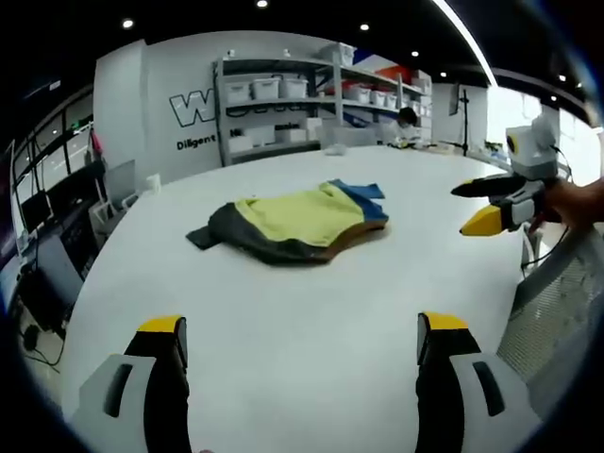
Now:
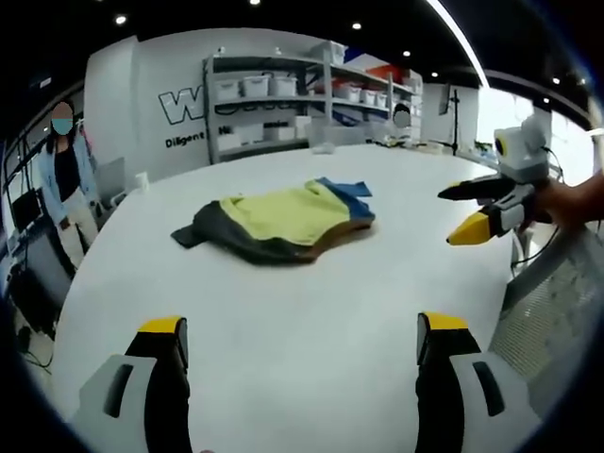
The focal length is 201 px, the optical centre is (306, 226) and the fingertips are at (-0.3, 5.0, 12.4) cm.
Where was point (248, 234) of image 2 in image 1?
[263, 235]
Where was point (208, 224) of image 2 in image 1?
[223, 225]
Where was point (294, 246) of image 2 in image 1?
[309, 247]
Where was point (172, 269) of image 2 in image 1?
[185, 270]
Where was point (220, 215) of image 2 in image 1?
[235, 217]
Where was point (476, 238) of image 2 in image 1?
[488, 229]
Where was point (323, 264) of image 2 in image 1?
[337, 265]
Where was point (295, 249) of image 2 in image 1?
[311, 250]
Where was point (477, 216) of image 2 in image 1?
[489, 209]
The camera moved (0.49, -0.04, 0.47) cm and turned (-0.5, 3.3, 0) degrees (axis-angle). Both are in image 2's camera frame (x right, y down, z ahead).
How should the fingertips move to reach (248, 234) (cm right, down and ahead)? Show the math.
Match in image 1: (263, 235)
Lens distortion: small
Corrected for the turn = (263, 235) rotated by (0.5, -3.3, 0) degrees = (251, 233)
Parallax in x = 251 - 248 = 3 px, too small to triangulate
Depth: about 31.4 cm
Right of the camera: about -9.2 cm
Down from the camera: about 1.4 cm
From the fingertips = (right, down, depth) - fingertips = (-9.2, 1.4, 31.4) - (-0.3, 5.0, 12.4) = (-8.9, -3.6, 19.0) cm
Between the fingers? no
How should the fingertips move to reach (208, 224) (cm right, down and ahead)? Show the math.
Match in image 1: (223, 225)
Lens distortion: small
Corrected for the turn = (223, 225) rotated by (0.5, -3.3, 0) degrees = (209, 223)
Parallax in x = 209 - 208 = 1 px, too small to triangulate
Depth: about 31.9 cm
Right of the camera: about -17.0 cm
Down from the camera: about -0.3 cm
From the fingertips = (right, down, depth) - fingertips = (-17.0, -0.3, 31.9) - (-0.3, 5.0, 12.4) = (-16.7, -5.3, 19.5) cm
Between the fingers? no
